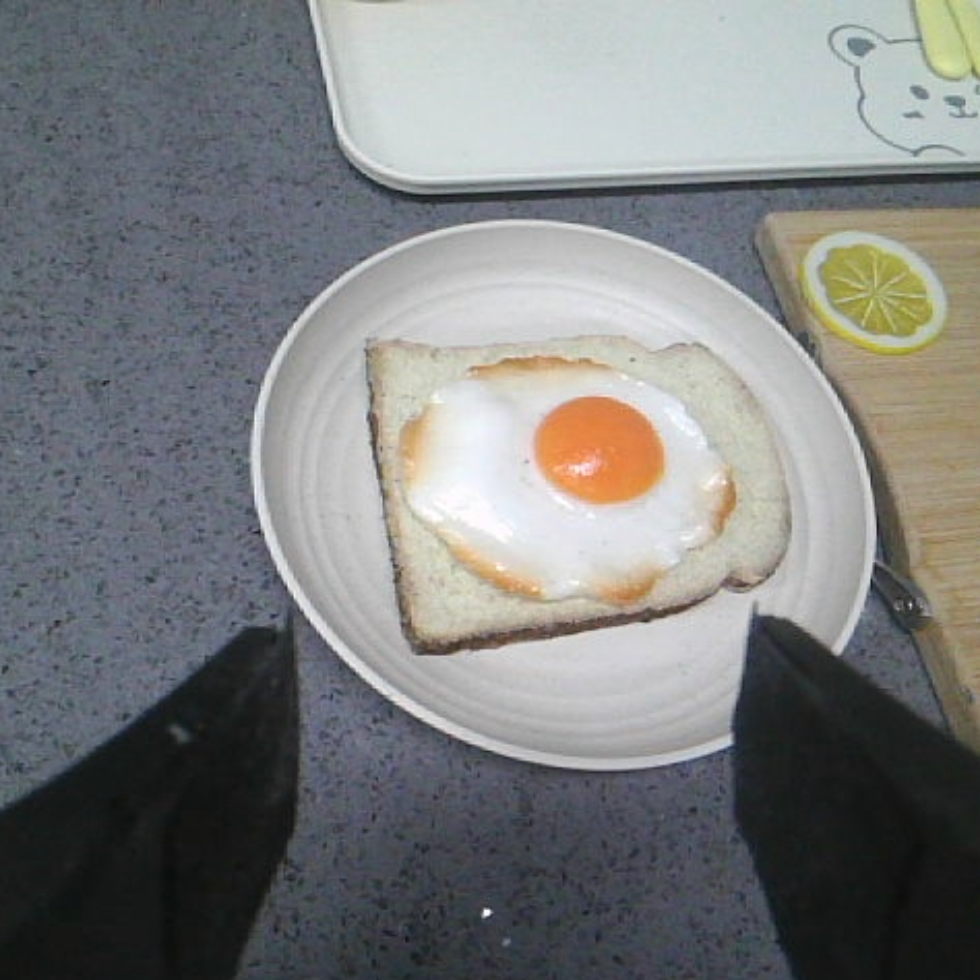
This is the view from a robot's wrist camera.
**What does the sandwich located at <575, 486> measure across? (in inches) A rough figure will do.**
about 5 inches

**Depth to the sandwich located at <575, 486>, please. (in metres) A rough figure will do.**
about 0.31 metres

